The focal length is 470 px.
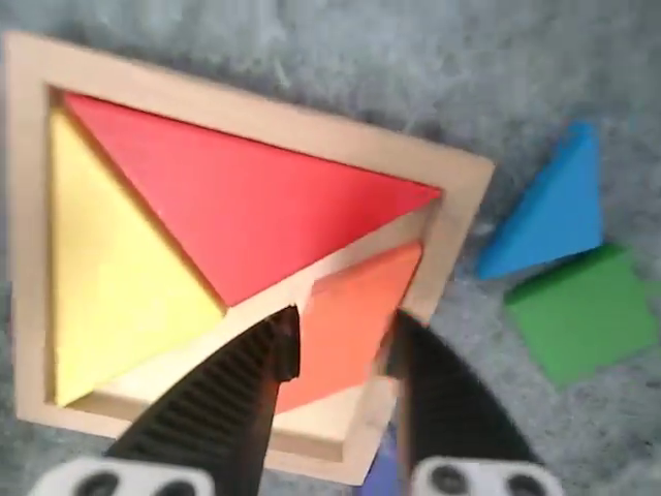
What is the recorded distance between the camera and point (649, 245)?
0.134 metres

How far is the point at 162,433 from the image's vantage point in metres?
0.082

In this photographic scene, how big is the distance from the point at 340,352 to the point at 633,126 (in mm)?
102

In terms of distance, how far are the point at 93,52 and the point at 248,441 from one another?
0.095 meters

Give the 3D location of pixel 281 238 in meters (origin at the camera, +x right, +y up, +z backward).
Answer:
(-0.012, 0.001, -0.129)

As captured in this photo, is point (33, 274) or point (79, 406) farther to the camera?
point (79, 406)

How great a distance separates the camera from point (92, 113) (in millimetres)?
117

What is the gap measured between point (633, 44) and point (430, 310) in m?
0.084

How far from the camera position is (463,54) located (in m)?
0.116

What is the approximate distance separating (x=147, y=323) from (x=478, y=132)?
110 mm

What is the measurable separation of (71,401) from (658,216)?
18.8cm

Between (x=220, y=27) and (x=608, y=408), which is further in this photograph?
(x=608, y=408)

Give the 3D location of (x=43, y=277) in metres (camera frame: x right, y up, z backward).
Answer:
(-0.081, -0.010, -0.136)

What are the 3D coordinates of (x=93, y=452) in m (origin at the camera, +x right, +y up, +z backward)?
(-0.086, -0.078, -0.175)

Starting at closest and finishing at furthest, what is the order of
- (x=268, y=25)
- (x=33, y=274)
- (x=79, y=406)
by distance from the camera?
(x=268, y=25) < (x=33, y=274) < (x=79, y=406)

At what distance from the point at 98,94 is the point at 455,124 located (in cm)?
9.0

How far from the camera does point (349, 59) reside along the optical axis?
117 mm

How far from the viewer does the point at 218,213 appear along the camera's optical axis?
127 mm

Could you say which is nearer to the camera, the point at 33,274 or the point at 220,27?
the point at 220,27

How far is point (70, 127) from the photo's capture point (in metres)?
0.120

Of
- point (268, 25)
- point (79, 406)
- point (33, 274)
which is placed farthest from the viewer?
point (79, 406)

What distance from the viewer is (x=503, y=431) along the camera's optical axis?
0.276ft

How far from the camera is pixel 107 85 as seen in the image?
115mm
